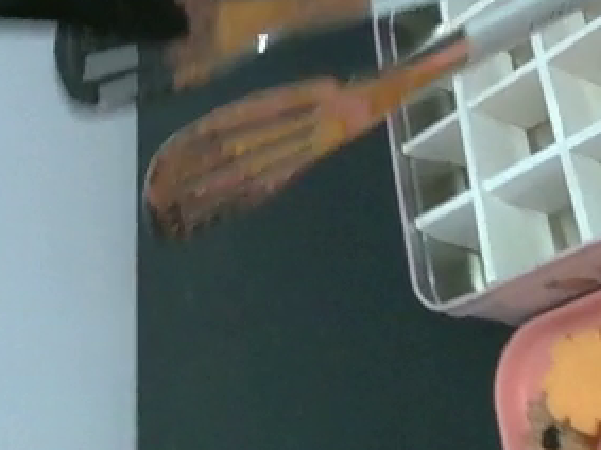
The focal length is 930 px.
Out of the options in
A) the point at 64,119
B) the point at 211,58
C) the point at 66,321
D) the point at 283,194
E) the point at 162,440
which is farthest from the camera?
the point at 64,119

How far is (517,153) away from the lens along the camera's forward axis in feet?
1.34

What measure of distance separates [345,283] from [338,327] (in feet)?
0.09

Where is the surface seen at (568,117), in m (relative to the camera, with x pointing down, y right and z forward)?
(-0.045, 0.112, 0.379)

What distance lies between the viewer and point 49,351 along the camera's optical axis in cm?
72.5

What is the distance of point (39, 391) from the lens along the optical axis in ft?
2.32

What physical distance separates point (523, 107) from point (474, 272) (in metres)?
0.08

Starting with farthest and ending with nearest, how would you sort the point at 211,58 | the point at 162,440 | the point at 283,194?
the point at 162,440, the point at 283,194, the point at 211,58

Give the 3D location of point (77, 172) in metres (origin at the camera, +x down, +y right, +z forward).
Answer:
(-0.046, -0.190, 0.797)

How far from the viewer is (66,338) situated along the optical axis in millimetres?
738

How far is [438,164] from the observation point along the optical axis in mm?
439

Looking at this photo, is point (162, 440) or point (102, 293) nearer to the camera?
point (162, 440)

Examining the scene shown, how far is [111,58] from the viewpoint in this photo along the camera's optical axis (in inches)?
11.25

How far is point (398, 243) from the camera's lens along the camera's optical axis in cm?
51.6

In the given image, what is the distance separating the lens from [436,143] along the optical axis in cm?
43.5

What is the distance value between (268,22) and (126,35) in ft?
0.17

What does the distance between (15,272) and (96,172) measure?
123mm

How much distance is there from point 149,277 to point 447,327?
330mm

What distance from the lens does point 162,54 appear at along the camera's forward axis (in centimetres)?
29.1

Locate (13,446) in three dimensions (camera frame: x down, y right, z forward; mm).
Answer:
(155, -203, 682)

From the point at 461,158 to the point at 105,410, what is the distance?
0.41m

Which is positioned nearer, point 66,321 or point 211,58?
point 211,58

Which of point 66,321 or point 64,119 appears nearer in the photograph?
point 66,321
